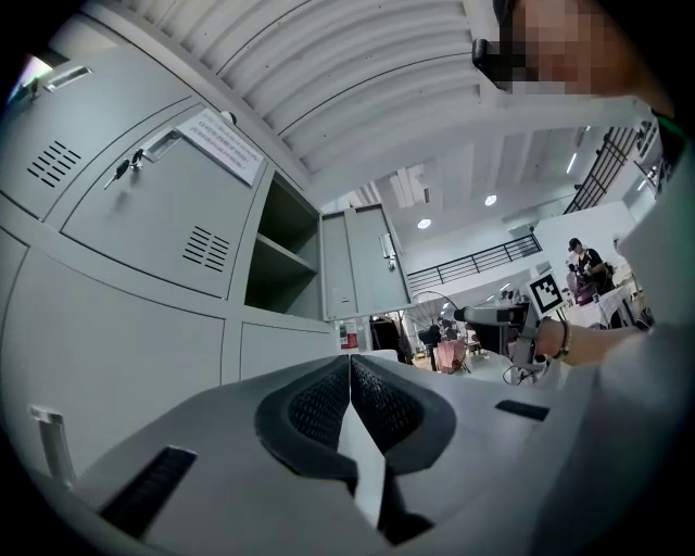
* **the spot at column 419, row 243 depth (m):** 6.23
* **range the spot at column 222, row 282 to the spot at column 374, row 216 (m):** 0.54
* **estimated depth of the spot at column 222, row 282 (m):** 0.23
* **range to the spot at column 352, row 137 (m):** 1.21
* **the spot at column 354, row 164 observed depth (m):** 1.26
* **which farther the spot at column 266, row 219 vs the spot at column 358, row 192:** spot at column 358, row 192
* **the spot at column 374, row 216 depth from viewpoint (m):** 0.60
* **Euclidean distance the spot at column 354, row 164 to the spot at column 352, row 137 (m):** 0.29
